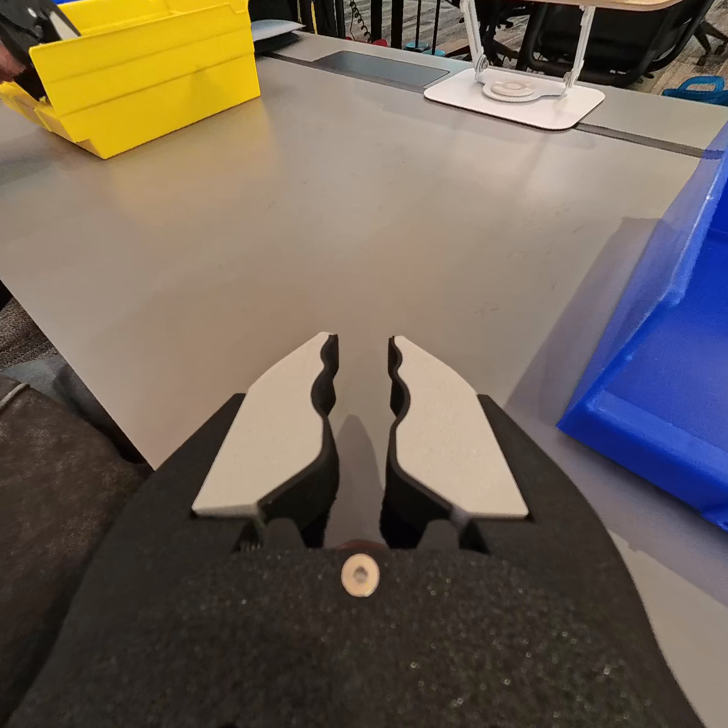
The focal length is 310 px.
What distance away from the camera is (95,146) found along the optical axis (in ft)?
1.217

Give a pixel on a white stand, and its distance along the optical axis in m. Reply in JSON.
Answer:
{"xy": [516, 98], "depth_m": 0.436}

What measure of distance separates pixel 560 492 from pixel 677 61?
4.282 metres

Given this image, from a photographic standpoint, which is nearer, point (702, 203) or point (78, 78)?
point (702, 203)

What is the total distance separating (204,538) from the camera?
0.057 metres

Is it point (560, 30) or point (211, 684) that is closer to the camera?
point (211, 684)

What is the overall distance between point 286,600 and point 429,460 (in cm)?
4.0

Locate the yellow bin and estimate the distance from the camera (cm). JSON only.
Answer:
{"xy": [149, 82], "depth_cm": 37.7}

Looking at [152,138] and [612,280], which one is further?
[152,138]

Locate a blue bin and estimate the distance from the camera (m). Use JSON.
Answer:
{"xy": [669, 354], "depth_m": 0.203}

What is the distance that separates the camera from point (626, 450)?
137 millimetres

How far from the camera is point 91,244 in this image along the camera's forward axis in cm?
29.2

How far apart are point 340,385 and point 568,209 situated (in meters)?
0.289

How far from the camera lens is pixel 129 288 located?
10.11 inches

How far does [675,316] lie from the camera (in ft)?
0.722

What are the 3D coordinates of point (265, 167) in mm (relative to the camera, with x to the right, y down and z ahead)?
(-117, -234, 364)

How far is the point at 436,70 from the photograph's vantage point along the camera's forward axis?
0.538m

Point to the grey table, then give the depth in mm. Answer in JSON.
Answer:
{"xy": [354, 220], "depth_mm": 301}

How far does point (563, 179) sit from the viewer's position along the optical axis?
1.079 feet

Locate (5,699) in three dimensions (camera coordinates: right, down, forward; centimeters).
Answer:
(-15.6, 14.6, 13.3)

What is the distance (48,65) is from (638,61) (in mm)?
1809
